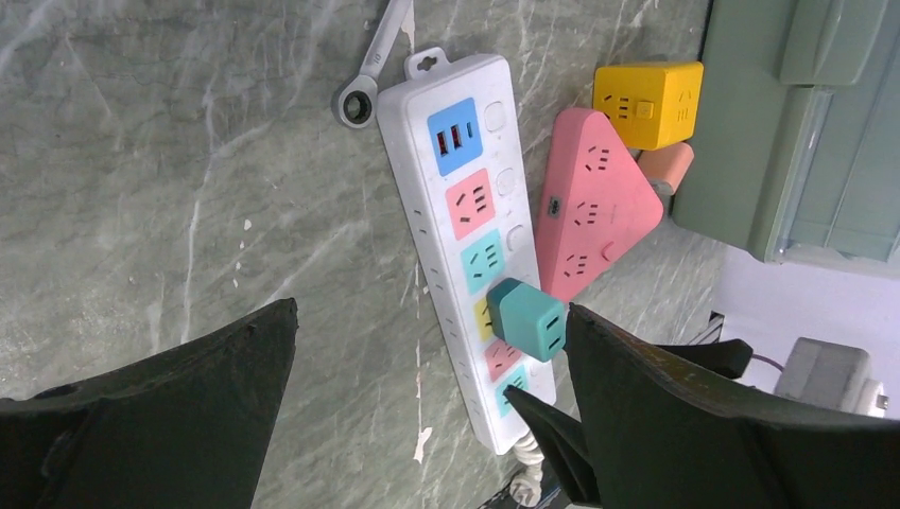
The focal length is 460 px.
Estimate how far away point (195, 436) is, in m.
0.091
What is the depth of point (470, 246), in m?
0.281
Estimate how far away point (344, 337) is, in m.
0.277
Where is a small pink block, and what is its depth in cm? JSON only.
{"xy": [663, 163], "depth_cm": 41.8}
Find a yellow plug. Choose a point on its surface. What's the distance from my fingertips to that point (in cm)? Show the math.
Where the fingertips would meet: pixel (429, 311), depth ≈ 14.9 cm
Yellow plug: pixel (647, 90), depth ≈ 33.1 cm
Ahead = object depth − fingertip depth = 33.1 − 14.9 = 18.2 cm
Right of the fingertips ≈ 15.1 cm
Down from the fingertips ≈ -13.9 cm
Total distance = √(ahead² + right² + down²) = √(18.2² + 15.1² + (-13.9)²) = 27.4 cm
